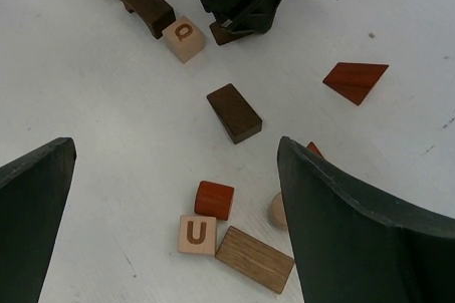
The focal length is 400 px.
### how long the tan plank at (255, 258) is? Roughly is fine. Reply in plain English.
It measures roughly 59 mm.

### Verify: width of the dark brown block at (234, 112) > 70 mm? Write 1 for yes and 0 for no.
0

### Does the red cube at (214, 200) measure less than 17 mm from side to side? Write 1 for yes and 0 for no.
0

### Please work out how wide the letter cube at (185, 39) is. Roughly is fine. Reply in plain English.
Somewhere near 35 mm.

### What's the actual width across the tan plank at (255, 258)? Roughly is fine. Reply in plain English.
I'd say 29 mm.

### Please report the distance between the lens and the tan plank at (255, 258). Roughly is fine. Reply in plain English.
Roughly 320 mm from the viewpoint.

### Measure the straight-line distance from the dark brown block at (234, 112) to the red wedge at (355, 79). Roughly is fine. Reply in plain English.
My estimate is 115 mm.

